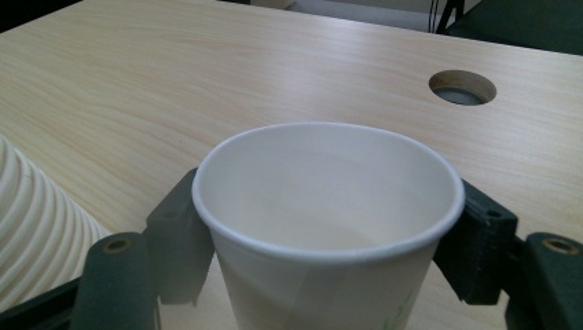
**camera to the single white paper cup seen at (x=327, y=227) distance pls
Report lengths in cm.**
Around 11 cm

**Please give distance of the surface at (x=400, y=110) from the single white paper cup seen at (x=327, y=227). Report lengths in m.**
Around 0.15 m

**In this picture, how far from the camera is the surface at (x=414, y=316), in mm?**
Around 131 mm

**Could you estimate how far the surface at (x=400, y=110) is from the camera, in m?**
Around 0.22 m

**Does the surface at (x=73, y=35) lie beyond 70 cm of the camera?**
No

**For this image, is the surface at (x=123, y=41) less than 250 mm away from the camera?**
No

